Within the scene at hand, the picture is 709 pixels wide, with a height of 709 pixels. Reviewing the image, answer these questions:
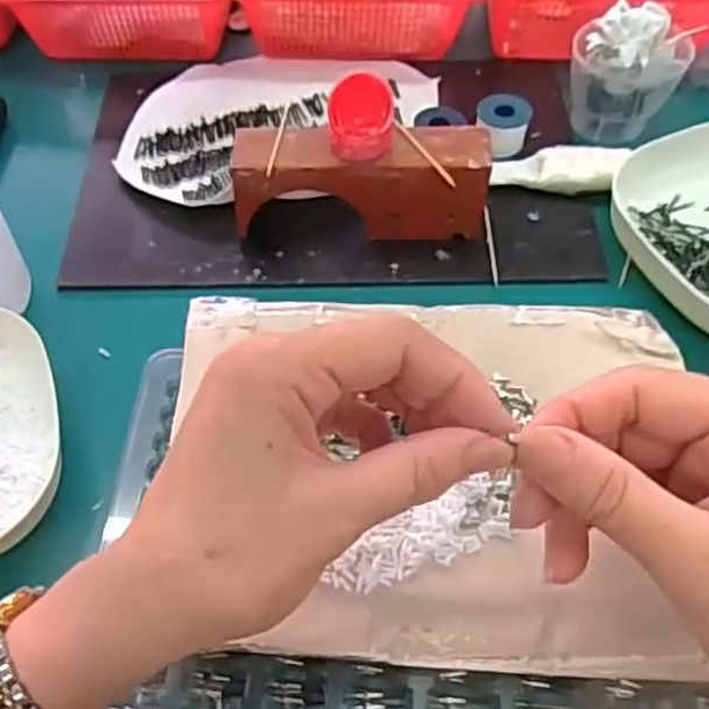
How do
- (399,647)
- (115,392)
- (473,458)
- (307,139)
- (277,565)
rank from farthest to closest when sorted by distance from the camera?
(307,139) > (115,392) > (399,647) > (473,458) > (277,565)

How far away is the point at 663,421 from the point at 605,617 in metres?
0.089

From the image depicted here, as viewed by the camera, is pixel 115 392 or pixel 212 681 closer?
pixel 212 681

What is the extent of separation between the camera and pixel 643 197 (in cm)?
45.2

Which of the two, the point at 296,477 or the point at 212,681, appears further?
the point at 212,681

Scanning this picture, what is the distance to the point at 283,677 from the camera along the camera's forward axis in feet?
0.902

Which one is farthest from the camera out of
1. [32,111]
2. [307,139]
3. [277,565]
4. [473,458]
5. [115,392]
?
[32,111]

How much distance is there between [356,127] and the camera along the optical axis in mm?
390

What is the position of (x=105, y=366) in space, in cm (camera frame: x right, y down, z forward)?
(-12.9, 0.6, 37.6)

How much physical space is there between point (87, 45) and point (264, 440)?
434mm

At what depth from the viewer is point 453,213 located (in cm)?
41.9

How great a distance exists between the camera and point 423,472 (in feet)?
0.723

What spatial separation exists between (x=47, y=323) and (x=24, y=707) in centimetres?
24.3

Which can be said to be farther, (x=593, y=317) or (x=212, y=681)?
(x=593, y=317)

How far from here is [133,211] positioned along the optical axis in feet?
1.453

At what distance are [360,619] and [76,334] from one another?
21.5 centimetres

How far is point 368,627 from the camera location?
27.6 cm

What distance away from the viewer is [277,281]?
0.414 meters

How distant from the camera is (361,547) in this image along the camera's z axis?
11.56 inches

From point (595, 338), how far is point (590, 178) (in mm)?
128

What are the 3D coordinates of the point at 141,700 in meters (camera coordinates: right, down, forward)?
(-0.082, 0.133, 0.267)

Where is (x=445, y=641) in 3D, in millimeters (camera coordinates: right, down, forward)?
(34, 108, 276)

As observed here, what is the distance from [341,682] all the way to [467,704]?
4.8cm
